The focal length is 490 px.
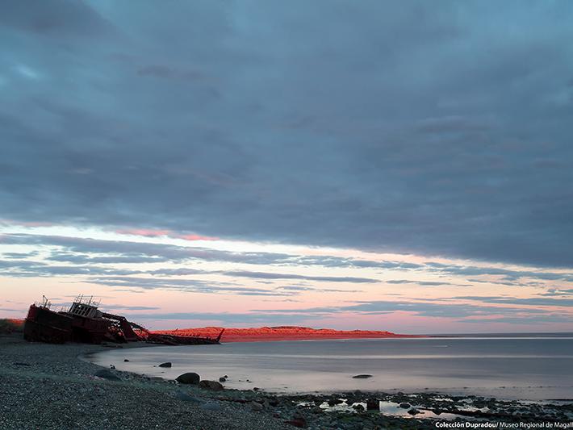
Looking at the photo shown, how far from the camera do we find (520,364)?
74.1 meters

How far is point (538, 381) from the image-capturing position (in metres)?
48.4

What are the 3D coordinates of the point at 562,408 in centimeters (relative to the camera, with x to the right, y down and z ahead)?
(1716, 1206, 3052)

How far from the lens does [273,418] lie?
2252 centimetres

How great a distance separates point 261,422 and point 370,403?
1096 centimetres

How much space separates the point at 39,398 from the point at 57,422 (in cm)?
315

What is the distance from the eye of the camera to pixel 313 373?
54.7 m

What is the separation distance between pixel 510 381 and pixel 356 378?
15.0m

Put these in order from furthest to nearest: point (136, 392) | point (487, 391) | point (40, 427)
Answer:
point (487, 391), point (136, 392), point (40, 427)

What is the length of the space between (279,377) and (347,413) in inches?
933

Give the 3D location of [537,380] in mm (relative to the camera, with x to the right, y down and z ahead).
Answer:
(25130, 16592, 49156)

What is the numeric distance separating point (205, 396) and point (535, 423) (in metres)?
17.6

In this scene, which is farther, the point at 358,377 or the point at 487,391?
the point at 358,377

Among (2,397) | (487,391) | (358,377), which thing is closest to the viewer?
(2,397)

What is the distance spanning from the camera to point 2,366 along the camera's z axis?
27469mm

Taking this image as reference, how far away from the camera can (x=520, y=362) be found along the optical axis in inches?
3076

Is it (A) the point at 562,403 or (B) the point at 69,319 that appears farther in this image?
(B) the point at 69,319

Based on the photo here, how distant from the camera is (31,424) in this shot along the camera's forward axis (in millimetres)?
14633

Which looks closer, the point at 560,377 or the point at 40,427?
the point at 40,427

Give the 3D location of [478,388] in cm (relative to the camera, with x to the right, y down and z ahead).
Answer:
(1642, 1480, 4181)

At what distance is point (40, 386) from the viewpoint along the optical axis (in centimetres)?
1991

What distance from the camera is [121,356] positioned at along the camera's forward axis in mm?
65562

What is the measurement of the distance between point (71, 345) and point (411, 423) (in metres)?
58.4
